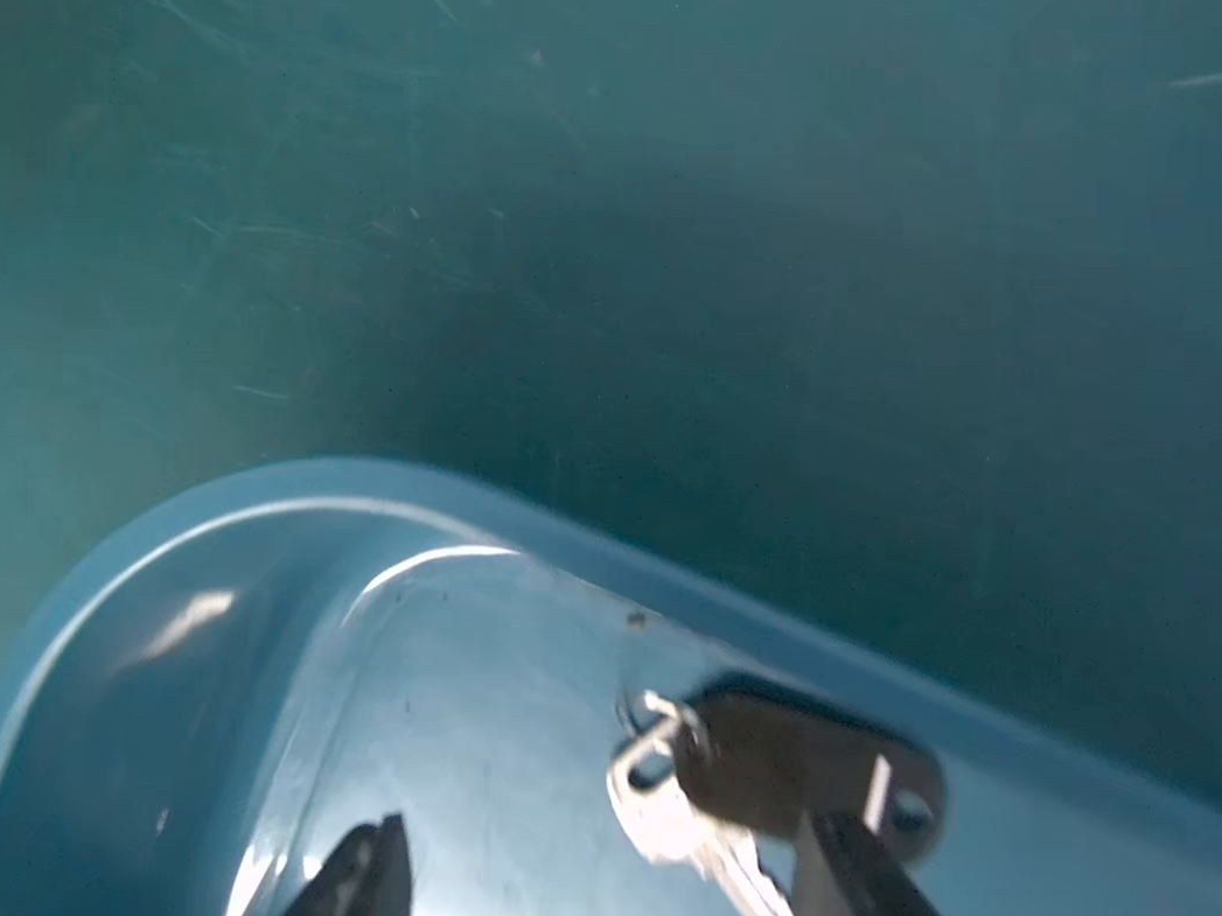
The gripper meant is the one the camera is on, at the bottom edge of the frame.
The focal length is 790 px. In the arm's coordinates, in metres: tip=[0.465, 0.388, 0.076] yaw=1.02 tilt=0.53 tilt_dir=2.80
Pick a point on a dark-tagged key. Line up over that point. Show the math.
Dark-tagged key: at (788, 759)
Going straight down, the gripper lands at: (645, 748)
Offset right in the image ≈ 0.027 m
Offset up in the image ≈ -0.001 m
Image right, in the arm's axes = (cos(yaw), sin(yaw)) = (cos(1.02), sin(1.02)) = (0.523, 0.852)
Image up, in the arm's axes = (-sin(yaw), cos(yaw)) = (-0.852, 0.523)
Move = offset right × image right + offset up × image up = 0.027 × (0.523, 0.852) + (-0.001) × (-0.852, 0.523) = (0.015, 0.022) m
Target = tip + move = (0.465, 0.388) + (0.015, 0.022) = (0.480, 0.410) m
Distance to move = √(0.015² + 0.022²) = 0.027 m
Lined up already (within 0.02 m)? 0.027 ≥ 0.02, so no
